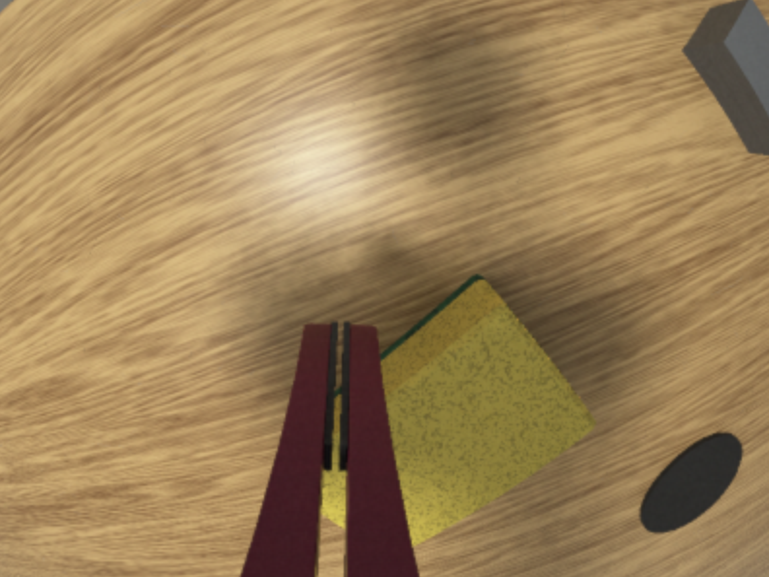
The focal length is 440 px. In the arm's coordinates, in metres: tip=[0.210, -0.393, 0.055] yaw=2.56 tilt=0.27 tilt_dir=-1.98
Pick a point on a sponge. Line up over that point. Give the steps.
Sponge: at (467, 410)
Where the gripper would land: (353, 242)
Gap right in the image ~ 0.044 m
Gap up in the image ~ -0.049 m
Image right, in the arm's axes = (cos(yaw), sin(yaw)) = (cos(2.56), sin(2.56)) = (-0.836, 0.549)
Image up, in the arm's axes = (-sin(yaw), cos(yaw)) = (-0.549, -0.836)
Move = gap right * image right + gap up * image up = 0.044 * (-0.836, 0.549) + (-0.049) * (-0.549, -0.836) = (-0.010, 0.065) m
New position = tip + move = (0.210, -0.393) + (-0.010, 0.065) = (0.200, -0.328) m
Length of the move = sqrt((-0.010)**2 + 0.065**2) = 0.066 m
Already lined up (within 0.02 m)? 0.066 >= 0.02, so no
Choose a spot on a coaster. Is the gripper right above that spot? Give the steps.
Coaster: at (692, 482)
Where the gripper would land: (353, 242)
Gap right in the image ~ 0.232 m
Gap up in the image ~ -0.137 m
Image right, in the arm's axes = (cos(yaw), sin(yaw)) = (cos(2.56), sin(2.56)) = (-0.836, 0.549)
Image up, in the arm's axes = (-sin(yaw), cos(yaw)) = (-0.549, -0.836)
Move = gap right * image right + gap up * image up = 0.232 * (-0.836, 0.549) + (-0.137) * (-0.549, -0.836) = (-0.119, 0.242) m
New position = tip + move = (0.210, -0.393) + (-0.119, 0.242) = (0.091, -0.151) m
Length of the move = sqrt((-0.119)**2 + 0.242**2) = 0.270 m
Lined up (within 0.02 m)? 0.270 >= 0.02, so no
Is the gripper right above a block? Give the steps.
Block: at (750, 78)
Where the gripper would land: (353, 242)
Gap right in the image ~ 0.160 m
Gap up in the image ~ 0.091 m
Image right, in the arm's axes = (cos(yaw), sin(yaw)) = (cos(2.56), sin(2.56)) = (-0.836, 0.549)
Image up, in the arm's axes = (-sin(yaw), cos(yaw)) = (-0.549, -0.836)
Move = gap right * image right + gap up * image up = 0.160 * (-0.836, 0.549) + 0.091 * (-0.549, -0.836) = (-0.184, 0.012) m
New position = tip + move = (0.210, -0.393) + (-0.184, 0.012) = (0.026, -0.381) m
Length of the move = sqrt((-0.184)**2 + 0.012**2) = 0.184 m
Lined up (within 0.02 m)? 0.184 >= 0.02, so no
